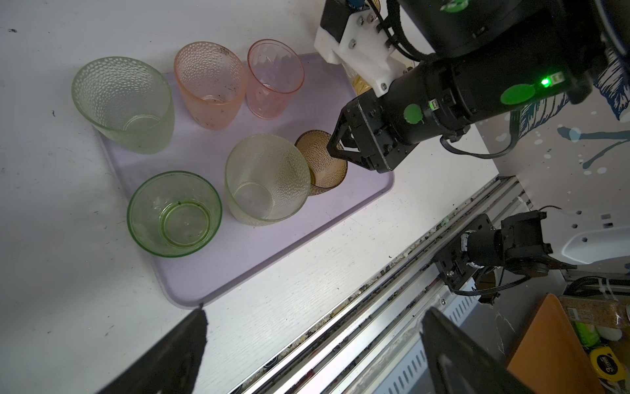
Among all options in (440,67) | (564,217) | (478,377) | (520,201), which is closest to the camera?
(478,377)

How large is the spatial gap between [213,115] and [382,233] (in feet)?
1.008

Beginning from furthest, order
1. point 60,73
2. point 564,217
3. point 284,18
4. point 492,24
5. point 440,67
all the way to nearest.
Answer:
point 284,18
point 564,217
point 60,73
point 440,67
point 492,24

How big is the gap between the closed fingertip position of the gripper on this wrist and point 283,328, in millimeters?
227

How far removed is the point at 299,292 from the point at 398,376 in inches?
7.72

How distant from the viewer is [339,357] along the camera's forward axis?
0.305m

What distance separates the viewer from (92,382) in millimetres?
209

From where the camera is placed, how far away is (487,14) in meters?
0.101

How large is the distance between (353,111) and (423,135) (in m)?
0.060

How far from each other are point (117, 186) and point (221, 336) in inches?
7.85

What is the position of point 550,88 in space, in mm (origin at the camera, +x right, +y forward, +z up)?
(128, 119, 52)

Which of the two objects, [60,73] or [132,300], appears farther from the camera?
[60,73]

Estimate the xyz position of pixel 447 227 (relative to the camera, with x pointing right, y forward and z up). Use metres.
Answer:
(0.275, 0.459, -0.068)

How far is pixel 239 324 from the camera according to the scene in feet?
0.880

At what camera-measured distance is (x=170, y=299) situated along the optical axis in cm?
23.7

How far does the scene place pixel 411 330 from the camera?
35.9 centimetres

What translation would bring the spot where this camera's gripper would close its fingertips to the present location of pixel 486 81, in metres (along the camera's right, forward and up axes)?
(0.104, 0.039, 0.113)

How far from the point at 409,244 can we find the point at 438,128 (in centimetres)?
28.1

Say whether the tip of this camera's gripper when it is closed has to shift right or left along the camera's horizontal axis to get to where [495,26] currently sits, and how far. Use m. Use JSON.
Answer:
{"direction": "right", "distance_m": 0.087}

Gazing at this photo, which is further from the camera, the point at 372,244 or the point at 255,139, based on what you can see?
the point at 372,244

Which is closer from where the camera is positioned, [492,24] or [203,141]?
[492,24]

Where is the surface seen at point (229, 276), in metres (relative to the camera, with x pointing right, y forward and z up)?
(-0.105, 0.274, -0.098)

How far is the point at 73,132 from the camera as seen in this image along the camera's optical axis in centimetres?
24.7

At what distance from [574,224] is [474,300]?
0.682 ft

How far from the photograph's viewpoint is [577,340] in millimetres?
513

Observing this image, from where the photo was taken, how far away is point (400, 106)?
7.15 inches

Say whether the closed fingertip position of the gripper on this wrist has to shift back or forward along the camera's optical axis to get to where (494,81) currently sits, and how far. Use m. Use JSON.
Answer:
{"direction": "forward", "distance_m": 0.036}
